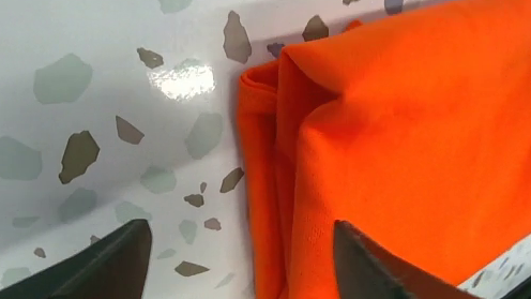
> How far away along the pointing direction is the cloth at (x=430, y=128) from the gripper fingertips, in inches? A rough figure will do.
~2 inches.
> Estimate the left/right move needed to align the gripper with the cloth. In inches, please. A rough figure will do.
Right by 3 inches.
